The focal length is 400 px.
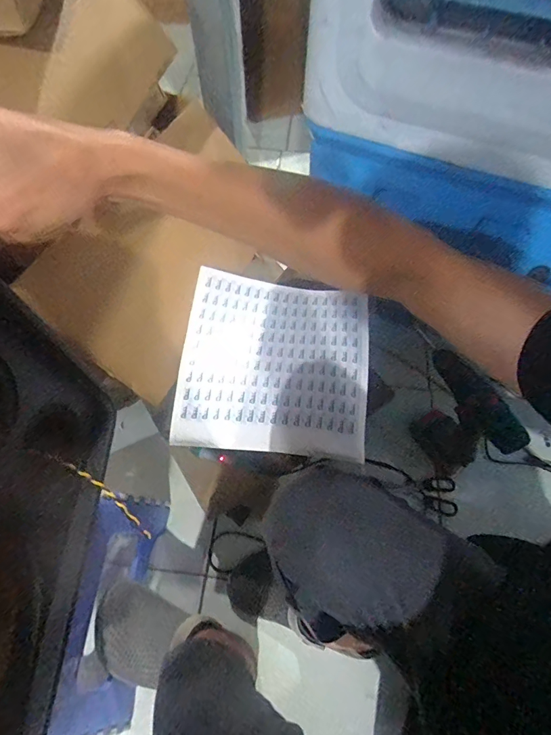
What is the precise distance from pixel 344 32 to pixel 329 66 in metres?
0.040

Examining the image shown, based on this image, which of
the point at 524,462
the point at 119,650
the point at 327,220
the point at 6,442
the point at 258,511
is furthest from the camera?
the point at 524,462

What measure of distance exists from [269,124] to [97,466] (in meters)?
1.256

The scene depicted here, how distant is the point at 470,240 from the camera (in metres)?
0.576

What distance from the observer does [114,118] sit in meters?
0.494

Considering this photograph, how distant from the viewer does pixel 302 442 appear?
513 mm

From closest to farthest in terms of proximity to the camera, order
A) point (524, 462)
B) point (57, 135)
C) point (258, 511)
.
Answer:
point (57, 135) < point (258, 511) < point (524, 462)

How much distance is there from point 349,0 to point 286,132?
0.964 m

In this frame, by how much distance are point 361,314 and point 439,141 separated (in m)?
0.239

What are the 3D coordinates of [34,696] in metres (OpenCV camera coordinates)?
(-0.203, 0.278, 0.338)

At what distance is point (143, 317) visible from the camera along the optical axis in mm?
555

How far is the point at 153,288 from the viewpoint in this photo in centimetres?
56.4

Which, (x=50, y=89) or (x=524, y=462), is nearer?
(x=50, y=89)

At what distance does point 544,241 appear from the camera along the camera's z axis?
528mm

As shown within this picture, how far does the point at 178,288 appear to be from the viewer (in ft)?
1.915

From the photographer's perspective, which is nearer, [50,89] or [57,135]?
[57,135]

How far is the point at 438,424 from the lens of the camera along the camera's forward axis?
2.617 feet

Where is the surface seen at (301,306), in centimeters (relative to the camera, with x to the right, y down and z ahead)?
(4.0, -9.3, 61.8)

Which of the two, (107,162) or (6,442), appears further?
(6,442)

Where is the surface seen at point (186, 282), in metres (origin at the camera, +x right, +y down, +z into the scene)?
(-0.130, -0.124, 0.588)

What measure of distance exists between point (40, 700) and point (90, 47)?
0.668 m

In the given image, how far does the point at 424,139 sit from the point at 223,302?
350 millimetres

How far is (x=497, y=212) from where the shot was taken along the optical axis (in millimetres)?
516
